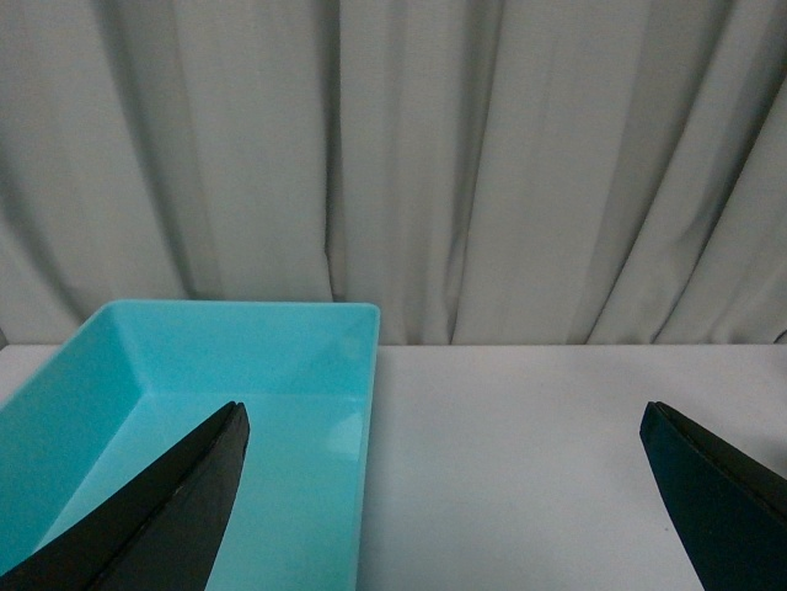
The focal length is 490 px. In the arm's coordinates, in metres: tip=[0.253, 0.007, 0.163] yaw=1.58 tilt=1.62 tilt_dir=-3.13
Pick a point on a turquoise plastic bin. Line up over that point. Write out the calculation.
Turquoise plastic bin: pixel (149, 366)
Going straight down, the gripper lands: below the image
Offset right in the image: about -0.232 m
Offset up in the image: about 0.300 m
Image right, in the arm's axes = (cos(yaw), sin(yaw)) = (cos(1.58), sin(1.58)) = (-0.009, 1.000)
Image up, in the arm's axes = (-sin(yaw), cos(yaw)) = (-1.000, -0.009)
Move = offset right * image right + offset up * image up = -0.232 * (-0.009, 1.000) + 0.300 * (-1.000, -0.009) = (-0.298, -0.235) m
New position = tip + move = (0.253, 0.007) + (-0.298, -0.235) = (-0.045, -0.228) m
Distance to move = sqrt((-0.298)^2 + (-0.235)^2) = 0.380 m
Lined up to begin with (within 0.02 m)? 0.380 >= 0.02, so no
